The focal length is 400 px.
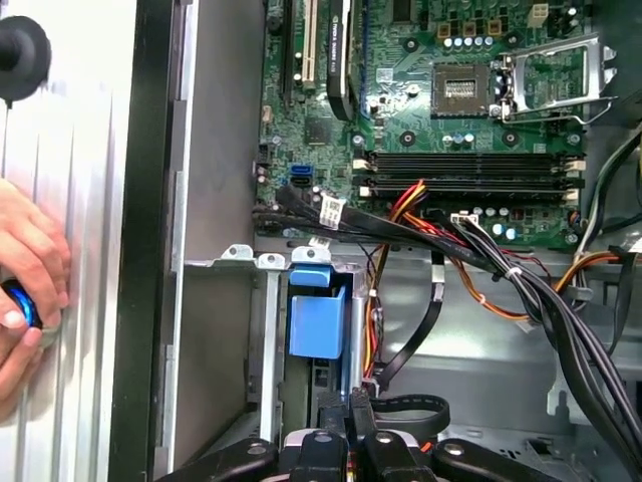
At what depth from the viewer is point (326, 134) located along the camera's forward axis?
1.042ft

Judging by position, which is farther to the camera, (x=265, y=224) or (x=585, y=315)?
(x=265, y=224)

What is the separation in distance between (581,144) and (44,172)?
0.469m

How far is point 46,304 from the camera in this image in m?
0.347

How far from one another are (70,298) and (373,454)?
1.213 ft

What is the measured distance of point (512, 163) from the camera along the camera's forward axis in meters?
0.288

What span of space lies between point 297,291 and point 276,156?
6.88 inches

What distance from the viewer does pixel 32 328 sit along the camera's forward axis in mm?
348

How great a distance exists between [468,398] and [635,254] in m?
0.159

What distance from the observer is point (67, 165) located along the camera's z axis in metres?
0.381

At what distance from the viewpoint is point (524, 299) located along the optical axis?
0.742 feet

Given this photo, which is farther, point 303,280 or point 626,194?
point 626,194

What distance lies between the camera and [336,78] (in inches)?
9.79

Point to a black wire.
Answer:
[406, 346]

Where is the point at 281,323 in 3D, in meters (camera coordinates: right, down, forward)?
(-0.017, 0.036, 0.184)

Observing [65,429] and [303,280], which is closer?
[303,280]

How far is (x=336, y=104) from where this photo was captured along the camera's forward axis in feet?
0.862

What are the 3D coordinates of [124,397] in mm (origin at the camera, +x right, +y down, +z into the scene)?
(-83, 65, 169)
